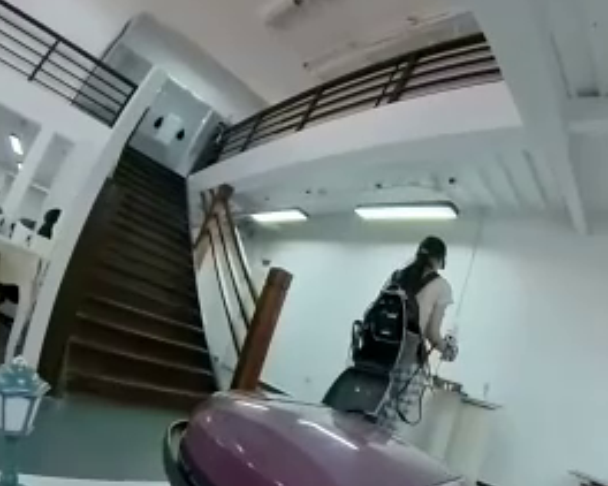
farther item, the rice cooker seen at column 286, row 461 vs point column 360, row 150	Point column 360, row 150.
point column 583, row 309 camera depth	6.8 ft.
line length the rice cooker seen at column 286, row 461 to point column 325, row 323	13.2 ft.
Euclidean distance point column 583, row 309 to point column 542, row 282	1.5 ft.
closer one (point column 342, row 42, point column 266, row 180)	Point column 266, row 180.
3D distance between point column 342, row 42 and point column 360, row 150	16.6 ft.
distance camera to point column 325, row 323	13.7 ft.
